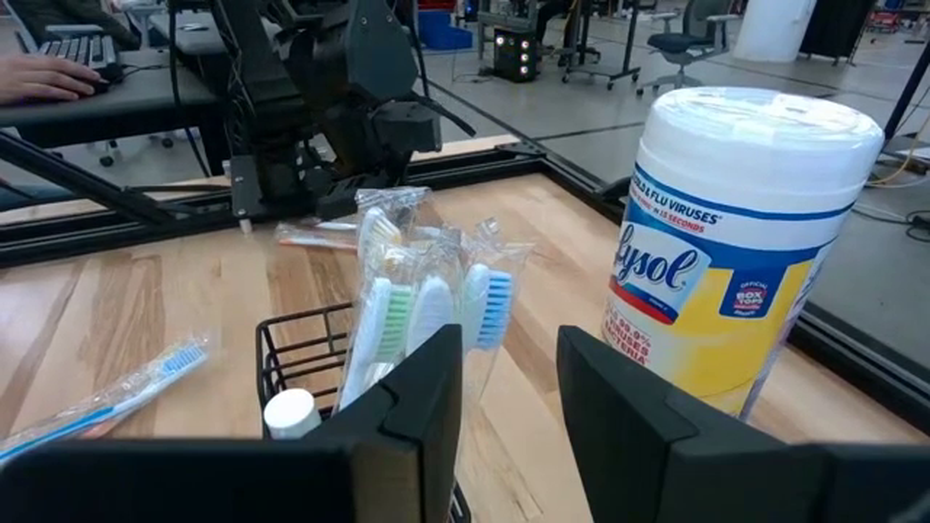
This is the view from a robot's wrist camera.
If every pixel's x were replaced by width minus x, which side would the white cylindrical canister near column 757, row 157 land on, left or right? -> left
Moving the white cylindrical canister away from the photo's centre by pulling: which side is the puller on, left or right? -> right
